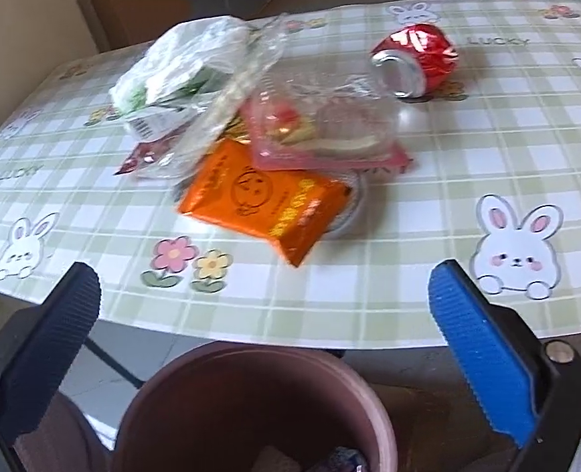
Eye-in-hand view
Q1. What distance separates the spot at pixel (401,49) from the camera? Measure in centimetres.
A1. Its depth is about 42.7 centimetres.

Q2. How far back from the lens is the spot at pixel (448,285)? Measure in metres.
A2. The spot at pixel (448,285) sits about 0.106 metres away.

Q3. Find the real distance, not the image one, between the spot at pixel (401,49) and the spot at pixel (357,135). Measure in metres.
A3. Approximately 0.156 metres.

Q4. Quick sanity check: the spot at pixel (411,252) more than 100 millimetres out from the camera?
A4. yes

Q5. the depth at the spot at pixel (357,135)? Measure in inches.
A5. Roughly 14.0 inches.

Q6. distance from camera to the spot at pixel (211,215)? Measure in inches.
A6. Close to 12.9 inches.

